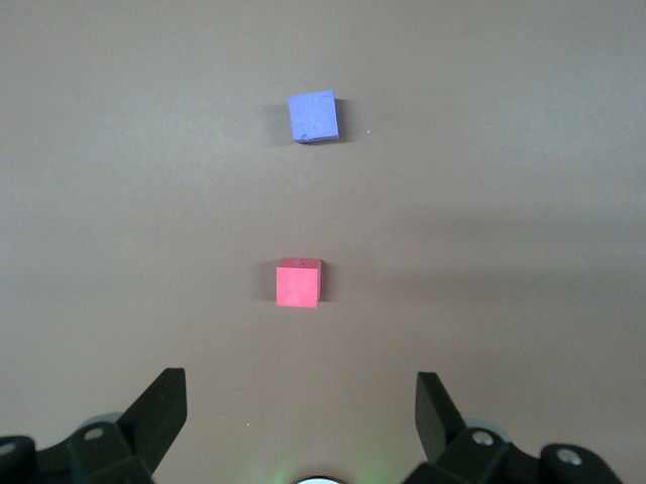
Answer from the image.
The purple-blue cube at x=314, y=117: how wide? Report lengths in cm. 6.4 centimetres
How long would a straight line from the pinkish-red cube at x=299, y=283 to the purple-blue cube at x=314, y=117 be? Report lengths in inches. 9.1 inches
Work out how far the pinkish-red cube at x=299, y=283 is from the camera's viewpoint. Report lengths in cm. 56.4 centimetres
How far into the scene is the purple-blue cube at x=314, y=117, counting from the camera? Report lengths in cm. 51.7 centimetres
